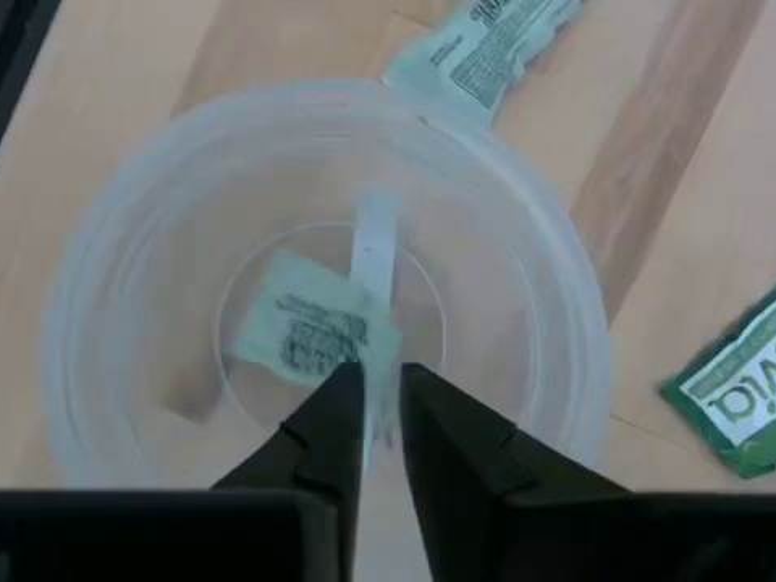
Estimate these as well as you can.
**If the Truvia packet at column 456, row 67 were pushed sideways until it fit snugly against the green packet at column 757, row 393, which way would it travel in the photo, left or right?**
Right.

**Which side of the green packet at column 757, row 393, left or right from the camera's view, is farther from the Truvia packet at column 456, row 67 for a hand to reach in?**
Right.

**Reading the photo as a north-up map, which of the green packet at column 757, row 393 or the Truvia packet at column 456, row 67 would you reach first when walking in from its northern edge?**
The Truvia packet.

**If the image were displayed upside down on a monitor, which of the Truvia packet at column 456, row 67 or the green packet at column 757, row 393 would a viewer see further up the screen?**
The green packet.

